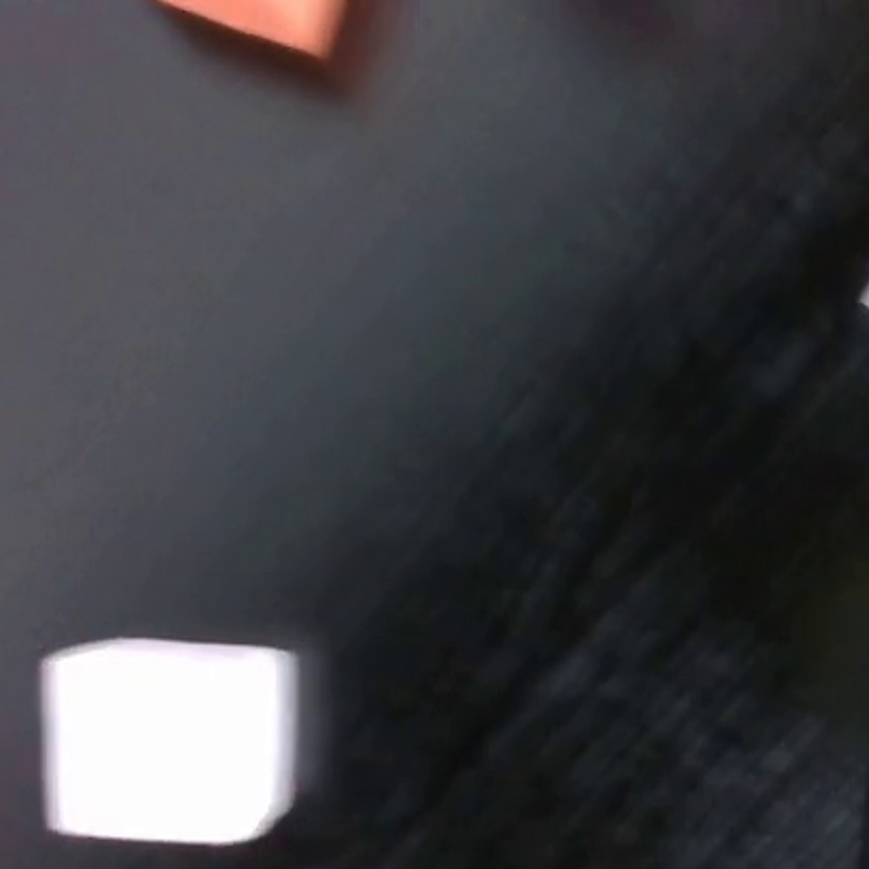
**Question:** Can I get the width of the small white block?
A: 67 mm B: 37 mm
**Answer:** B

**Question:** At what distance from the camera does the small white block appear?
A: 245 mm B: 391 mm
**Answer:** A

